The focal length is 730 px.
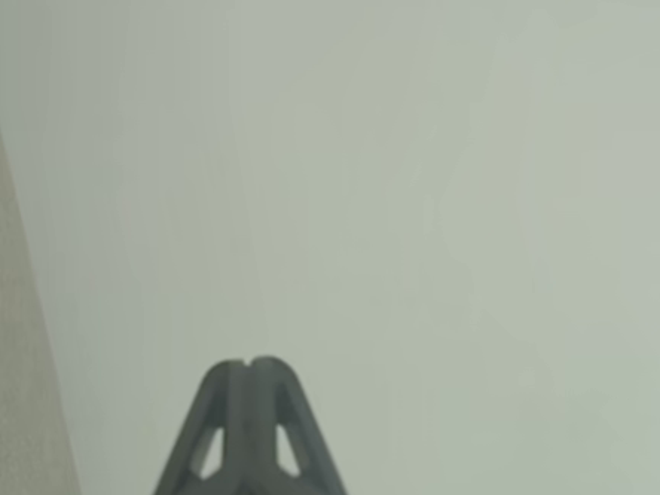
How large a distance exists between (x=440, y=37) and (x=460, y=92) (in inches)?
1.87

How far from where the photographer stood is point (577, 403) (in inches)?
30.50

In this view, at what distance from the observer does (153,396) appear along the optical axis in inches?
29.50

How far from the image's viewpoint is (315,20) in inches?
22.82

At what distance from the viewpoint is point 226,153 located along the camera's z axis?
0.63 m

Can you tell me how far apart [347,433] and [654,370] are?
321mm

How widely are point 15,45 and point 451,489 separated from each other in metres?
0.64

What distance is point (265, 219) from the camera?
658 millimetres

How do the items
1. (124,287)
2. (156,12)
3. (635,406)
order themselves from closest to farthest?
(156,12)
(124,287)
(635,406)

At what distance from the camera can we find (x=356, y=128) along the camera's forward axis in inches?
24.55

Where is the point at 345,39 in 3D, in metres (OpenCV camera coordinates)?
(0.010, -0.161, 0.588)

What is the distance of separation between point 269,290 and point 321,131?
16.3 cm

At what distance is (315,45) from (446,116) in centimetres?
12.3

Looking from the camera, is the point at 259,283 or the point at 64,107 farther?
the point at 259,283

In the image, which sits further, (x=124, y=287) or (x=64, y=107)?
(x=124, y=287)

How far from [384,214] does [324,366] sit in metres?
0.18

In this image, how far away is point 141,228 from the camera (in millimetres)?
653

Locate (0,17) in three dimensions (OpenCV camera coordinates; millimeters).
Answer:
(-251, -176, 556)

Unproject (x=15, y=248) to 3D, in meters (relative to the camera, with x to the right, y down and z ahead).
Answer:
(-0.173, 0.000, 0.391)

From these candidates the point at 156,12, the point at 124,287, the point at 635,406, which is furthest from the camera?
the point at 635,406

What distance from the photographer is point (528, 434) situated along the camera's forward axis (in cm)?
79.8

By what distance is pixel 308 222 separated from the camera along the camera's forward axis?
663 mm

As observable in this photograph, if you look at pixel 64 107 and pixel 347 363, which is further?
pixel 347 363
